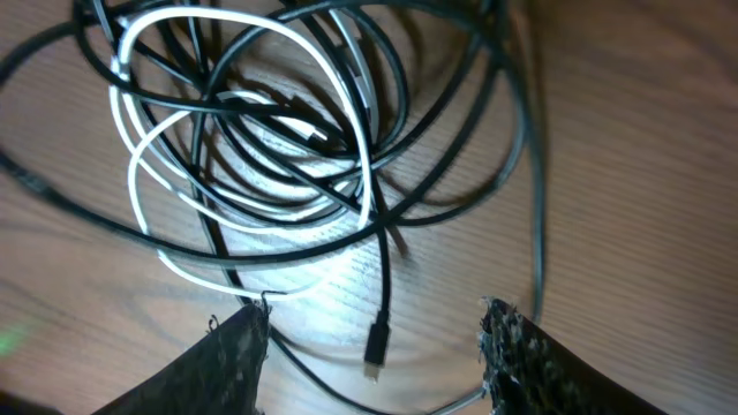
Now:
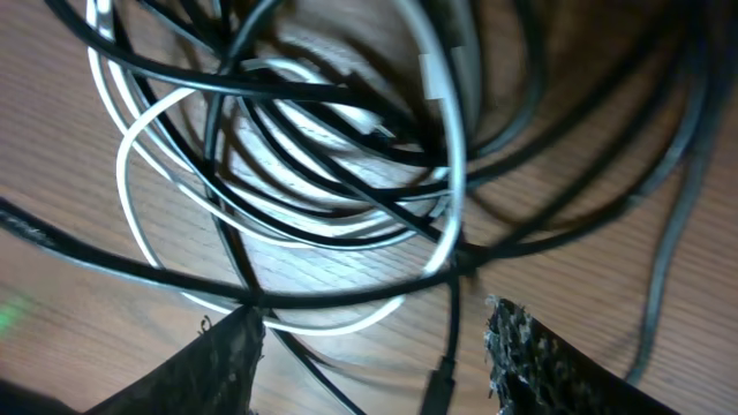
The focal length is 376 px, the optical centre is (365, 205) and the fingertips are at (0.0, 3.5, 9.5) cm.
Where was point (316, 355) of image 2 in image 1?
[287, 337]
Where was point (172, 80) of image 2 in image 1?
[168, 105]
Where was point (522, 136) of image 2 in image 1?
[403, 131]
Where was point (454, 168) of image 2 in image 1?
[361, 153]
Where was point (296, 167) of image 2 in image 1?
[259, 168]
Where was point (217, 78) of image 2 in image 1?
[199, 102]
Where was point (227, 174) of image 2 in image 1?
[209, 177]
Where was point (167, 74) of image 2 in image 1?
[165, 101]
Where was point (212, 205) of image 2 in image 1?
[198, 203]
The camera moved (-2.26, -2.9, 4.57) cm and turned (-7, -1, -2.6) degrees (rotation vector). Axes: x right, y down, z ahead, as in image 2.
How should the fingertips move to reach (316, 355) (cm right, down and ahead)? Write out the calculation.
Same point in image 1: (287, 337)
Lens distortion: small
Corrected for the turn = (287, 337) rotated by (7, 1, 2.6) degrees = (292, 284)
Disparity in y = 284 − 355 = -71 px
Pixels from centre = 284 − 205 = 79 px
Depth = (focal length × move down − pixels from centre × move ahead) / disparity = (376 × (-2.9) − 79 × 4.57) / (-71) = (-1090.4 − 361.03) / (-71) = -1451.43 / (-71) = 20.4 cm
Right of the camera = (x − centre x) × depth / focal length = (316 − 365) × 20.4 / 376 = -2.7 cm
Down from the camera = (y − centre y) × depth / focal length = (355 − 205) × 20.4 / 376 = 8.1 cm
Offset = (right, down, depth) − fingertips = (-2.7, 8.1, 20.4) − (0.0, 3.5, 9.5) = (-2.7, 4.6, 10.9) cm
Would the fingertips close on that exact spot? no
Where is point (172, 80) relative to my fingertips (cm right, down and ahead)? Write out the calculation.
Same point in image 1: (168, 105)
Lens distortion: small
Corrected for the turn = (168, 105) rotated by (7, 1, 2.6) degrees = (174, 46)
Disparity in y = 46 − 80 = -34 px
Pixels from centre = 46 − 205 = -159 px
Depth = (focal length × move down − pixels from centre × move ahead) / disparity = (376 × (-2.9) − (-159) × 4.57) / (-34) = (-1090.4 − (-726.63)) / (-34) = -363.77 / (-34) = 10.7 cm
Right of the camera = (x − centre x) × depth / focal length = (172 − 365) × 10.7 / 376 = -5.5 cm
Down from the camera = (y − centre y) × depth / focal length = (80 − 205) × 10.7 / 376 = -3.6 cm
Offset = (right, down, depth) − fingertips = (-5.5, -3.6, 10.7) − (0.0, 3.5, 9.5) = (-5.5, -7.1, 1.2) cm
Would the fingertips close on that exact spot? no
